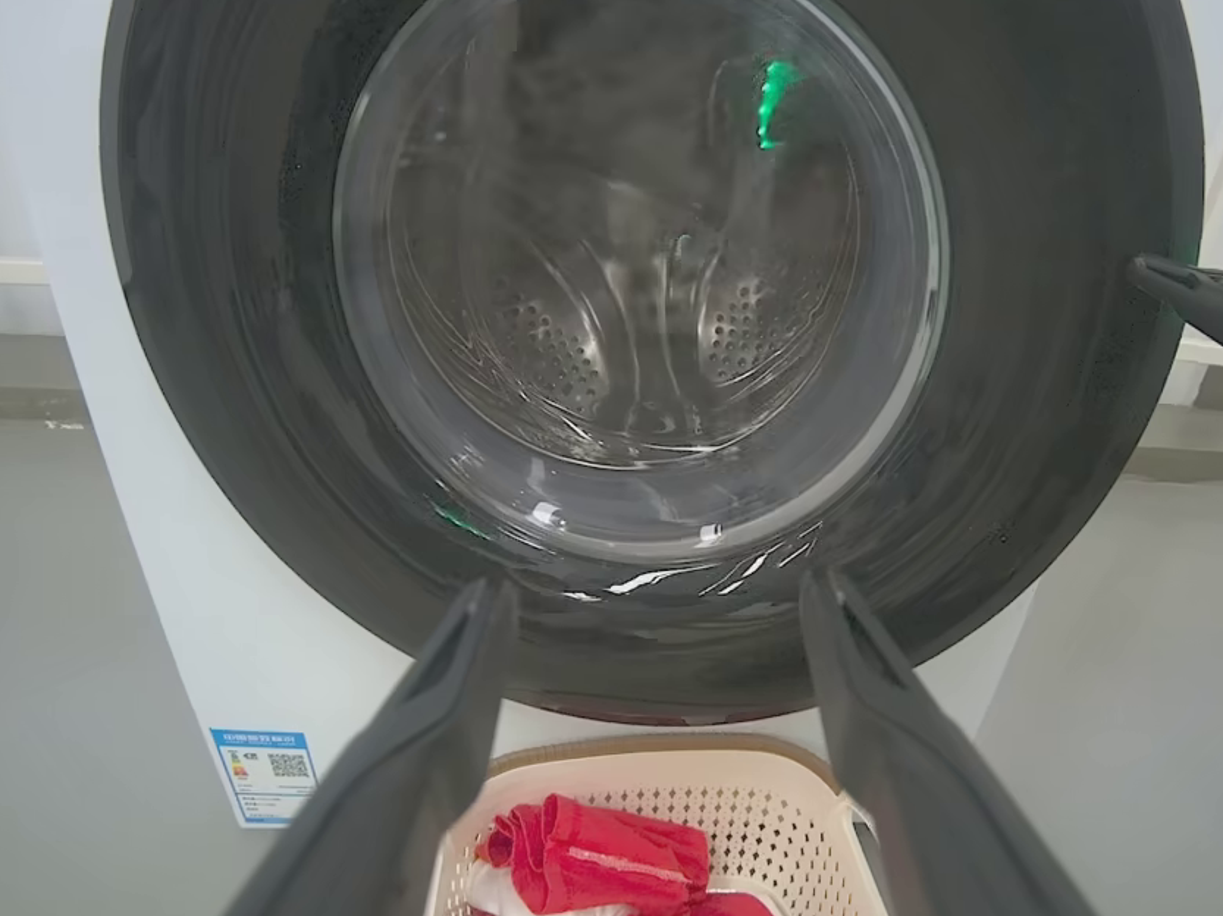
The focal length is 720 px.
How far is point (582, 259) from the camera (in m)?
0.407
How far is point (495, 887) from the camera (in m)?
0.484
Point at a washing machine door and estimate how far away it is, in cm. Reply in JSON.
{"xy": [1032, 325], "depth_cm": 35.6}
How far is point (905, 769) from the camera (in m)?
0.068
